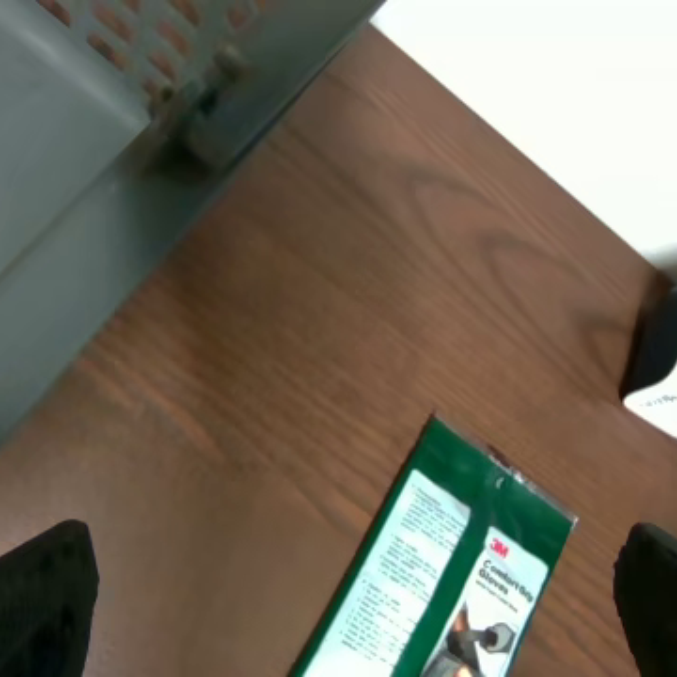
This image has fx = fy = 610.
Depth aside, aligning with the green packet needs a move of 61 mm right and 245 mm down.
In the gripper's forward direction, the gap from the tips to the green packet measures 226 mm.
